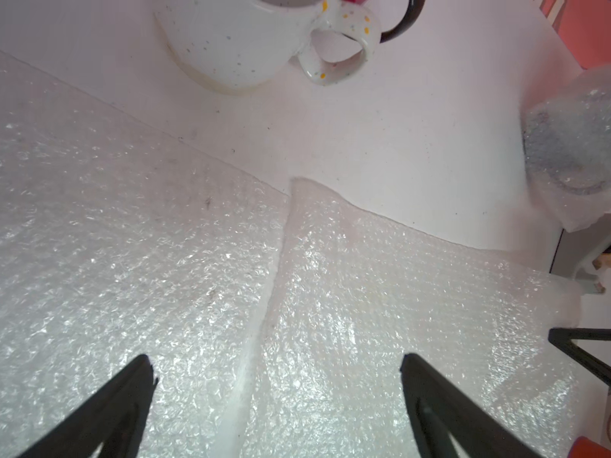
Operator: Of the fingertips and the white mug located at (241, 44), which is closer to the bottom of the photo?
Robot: The fingertips.
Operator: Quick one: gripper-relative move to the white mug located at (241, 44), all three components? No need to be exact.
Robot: Left: 2 centimetres, then up: 10 centimetres, then forward: 8 centimetres.
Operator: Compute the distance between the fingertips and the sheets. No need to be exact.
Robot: 12 centimetres.
